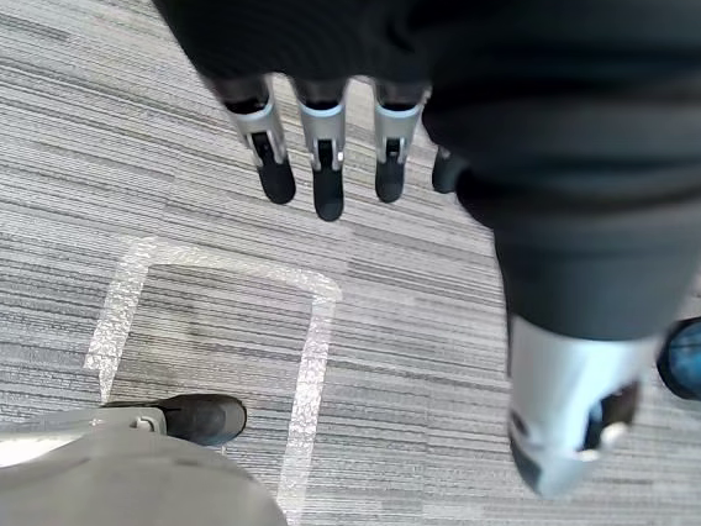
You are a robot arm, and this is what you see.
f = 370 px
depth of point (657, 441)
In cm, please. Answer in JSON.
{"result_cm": 72.1}
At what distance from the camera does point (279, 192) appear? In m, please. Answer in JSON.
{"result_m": 0.175}
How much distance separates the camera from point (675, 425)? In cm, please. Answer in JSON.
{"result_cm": 74.7}
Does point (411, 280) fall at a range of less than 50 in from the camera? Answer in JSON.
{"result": true}
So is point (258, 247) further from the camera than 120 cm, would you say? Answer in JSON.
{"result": false}
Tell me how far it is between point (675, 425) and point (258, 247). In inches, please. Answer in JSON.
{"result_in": 36.3}
